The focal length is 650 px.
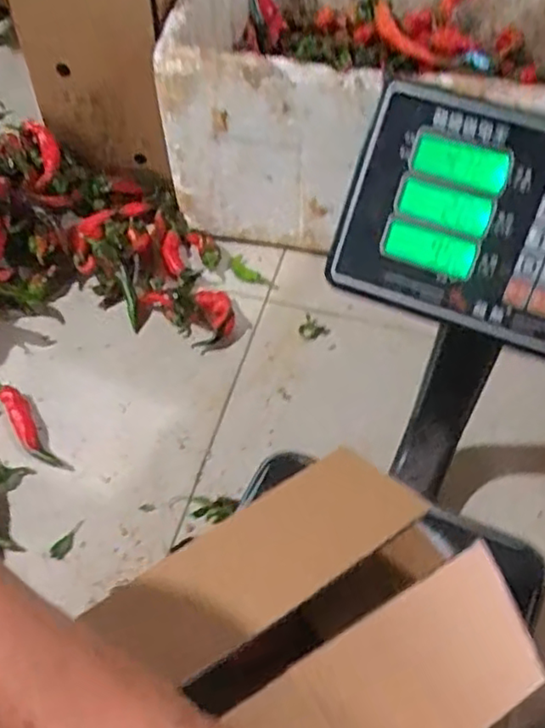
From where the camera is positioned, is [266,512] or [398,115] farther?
[398,115]

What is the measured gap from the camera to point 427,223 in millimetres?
495

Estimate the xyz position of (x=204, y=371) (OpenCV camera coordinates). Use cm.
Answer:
(-8.7, 1.3, 85.4)

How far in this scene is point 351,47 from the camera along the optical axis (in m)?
1.011

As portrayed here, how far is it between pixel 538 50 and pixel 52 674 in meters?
1.153

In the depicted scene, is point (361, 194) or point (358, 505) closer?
point (358, 505)

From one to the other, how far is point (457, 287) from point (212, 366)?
1.412 feet

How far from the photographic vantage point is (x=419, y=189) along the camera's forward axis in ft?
1.635

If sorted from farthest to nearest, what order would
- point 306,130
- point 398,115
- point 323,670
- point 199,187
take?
point 199,187 → point 306,130 → point 398,115 → point 323,670

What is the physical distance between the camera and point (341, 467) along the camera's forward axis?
40.3 cm

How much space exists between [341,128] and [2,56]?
0.824 m

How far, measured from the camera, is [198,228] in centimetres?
98.0

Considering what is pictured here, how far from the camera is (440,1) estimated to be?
3.447ft

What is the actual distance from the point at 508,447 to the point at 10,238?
2.253 ft

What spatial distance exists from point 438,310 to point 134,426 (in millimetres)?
451

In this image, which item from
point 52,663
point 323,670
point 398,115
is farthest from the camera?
point 398,115

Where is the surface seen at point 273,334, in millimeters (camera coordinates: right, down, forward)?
(2, -35, 875)

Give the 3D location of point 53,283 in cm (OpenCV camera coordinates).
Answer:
(-29.8, -10.4, 94.1)

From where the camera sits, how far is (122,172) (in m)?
1.014

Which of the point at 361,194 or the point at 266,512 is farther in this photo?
the point at 361,194

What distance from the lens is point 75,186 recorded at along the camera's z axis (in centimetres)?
97.1

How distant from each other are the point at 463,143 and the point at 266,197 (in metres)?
0.459

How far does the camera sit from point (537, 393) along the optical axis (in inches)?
29.89
